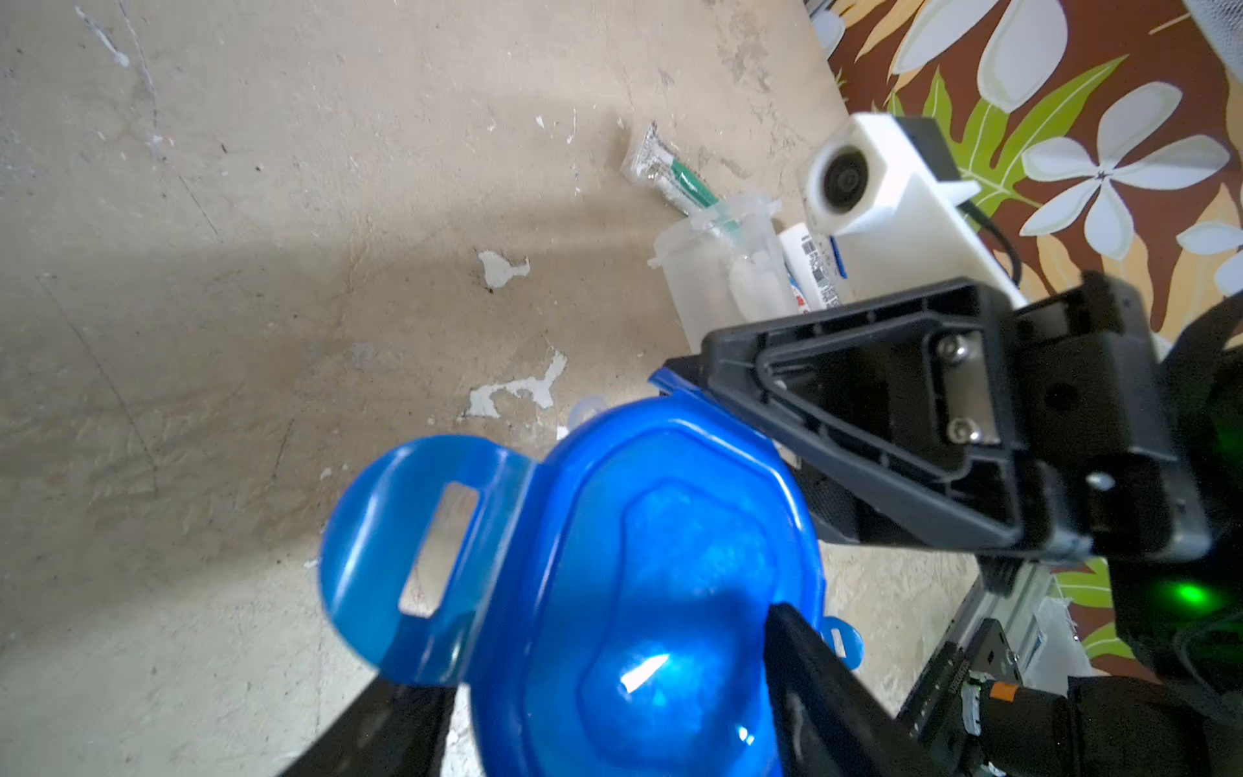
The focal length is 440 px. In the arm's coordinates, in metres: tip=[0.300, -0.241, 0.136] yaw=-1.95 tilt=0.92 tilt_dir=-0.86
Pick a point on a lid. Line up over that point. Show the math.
Lid: pixel (645, 571)
Spot straight below the gripper: (618, 630)
Gap right in the image ≈ -0.003 m
Gap up in the image ≈ 0.012 m
Image right, in the arm's axes = (cos(yaw), sin(yaw)) = (cos(-1.95), sin(-1.95)) = (-0.370, -0.929)
Image up, in the arm's axes = (-sin(yaw), cos(yaw)) = (0.929, -0.370)
Move = gap right · image right + gap up · image up = -0.003 · (-0.370, -0.929) + 0.012 · (0.929, -0.370) = (0.012, -0.002) m
Goal = tip + move = (0.300, -0.241) + (0.012, -0.002) = (0.312, -0.243) m
Distance to move = √(0.012² + (-0.002)²) = 0.012 m
Lined up already (within 0.02 m)? 0.012 < 0.02, so yes
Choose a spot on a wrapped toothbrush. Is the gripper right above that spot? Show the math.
Wrapped toothbrush: pixel (671, 173)
Spot straight below the gripper: (618, 630)
Gap right in the image ≈ 0.110 m
Gap up in the image ≈ 0.248 m
Image right, in the arm's axes = (cos(yaw), sin(yaw)) = (cos(-1.95), sin(-1.95)) = (-0.370, -0.929)
Image up, in the arm's axes = (-sin(yaw), cos(yaw)) = (0.929, -0.370)
Move = gap right · image right + gap up · image up = 0.110 · (-0.370, -0.929) + 0.248 · (0.929, -0.370) = (0.190, -0.194) m
Goal = tip + move = (0.300, -0.241) + (0.190, -0.194) = (0.490, -0.435) m
Distance to move = √(0.190² + (-0.194)²) = 0.272 m
Lined up (within 0.02 m)? 0.272 ≥ 0.02, so no
